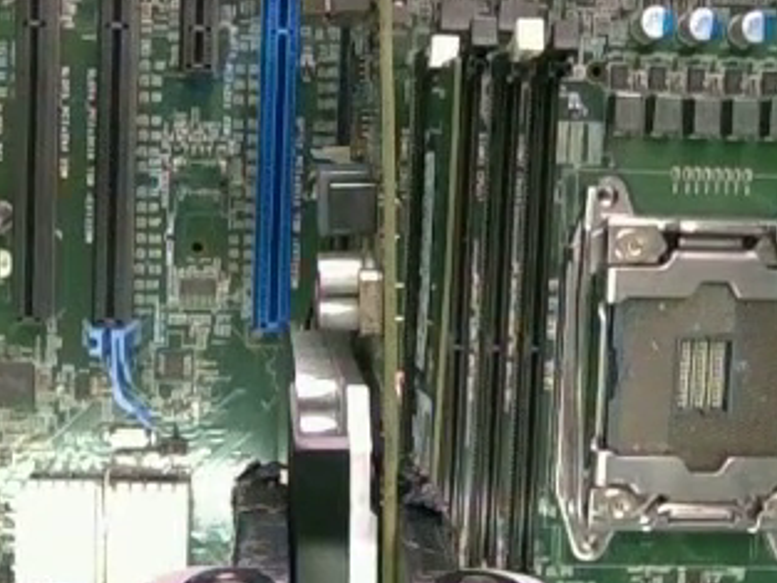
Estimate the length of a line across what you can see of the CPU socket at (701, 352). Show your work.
Actual size ≈ 8.3 cm
Edges: (696, 530), (705, 220)
Size in the image = √((705 - 696)² + (530 - 220)²) = 310 px
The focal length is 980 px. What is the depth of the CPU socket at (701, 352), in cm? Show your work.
Distance from the camera = focal length · actual size / size in the image = 980 · 8.3 / 310 = 26.2 cm
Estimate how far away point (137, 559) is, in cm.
25.4
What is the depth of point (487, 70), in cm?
24.8
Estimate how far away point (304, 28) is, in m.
0.25
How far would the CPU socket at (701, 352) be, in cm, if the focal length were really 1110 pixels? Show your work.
Distance from the camera = focal length · actual size / size in the image = 1110 · 8.3 / 310 = 29.7 cm
